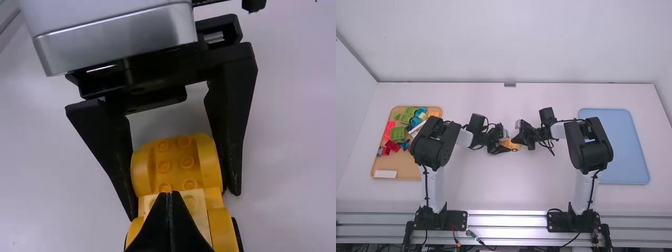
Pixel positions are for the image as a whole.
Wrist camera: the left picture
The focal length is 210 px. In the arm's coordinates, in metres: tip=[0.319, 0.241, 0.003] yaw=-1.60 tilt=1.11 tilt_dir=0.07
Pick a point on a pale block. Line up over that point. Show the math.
Pale block: at (197, 201)
Spot straight below the gripper: (183, 224)
Error right in the picture ≈ 0.012 m
Error up in the picture ≈ 0.005 m
Picture right, in the arm's axes = (cos(yaw), sin(yaw)) = (cos(-1.60), sin(-1.60)) = (-0.029, -1.000)
Picture up, in the arm's axes = (-sin(yaw), cos(yaw)) = (1.000, -0.029)
Move = error right × picture right + error up × picture up = 0.012 × (-0.029, -1.000) + 0.005 × (1.000, -0.029) = (0.005, -0.012) m
Goal = tip + move = (0.319, 0.241) + (0.005, -0.012) = (0.324, 0.229) m
Length of the move = √(0.005² + (-0.012)²) = 0.013 m
Lined up to begin with (within 0.02 m)? 0.013 < 0.02, so yes
